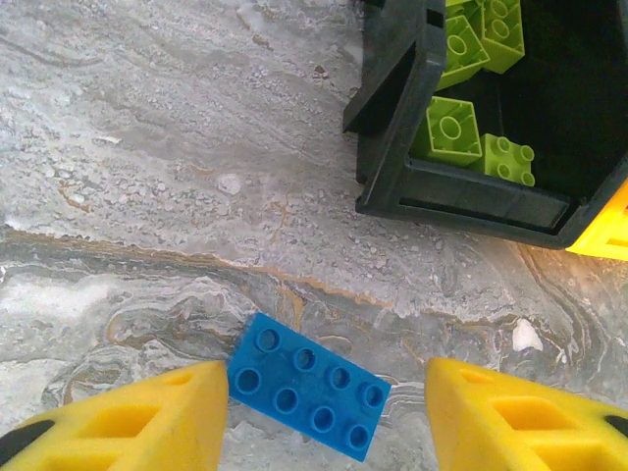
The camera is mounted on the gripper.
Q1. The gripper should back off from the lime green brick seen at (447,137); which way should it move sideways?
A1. Left.

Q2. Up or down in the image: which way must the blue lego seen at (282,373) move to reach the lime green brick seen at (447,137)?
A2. Up.

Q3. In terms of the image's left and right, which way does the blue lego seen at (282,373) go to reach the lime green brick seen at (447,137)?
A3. Right.

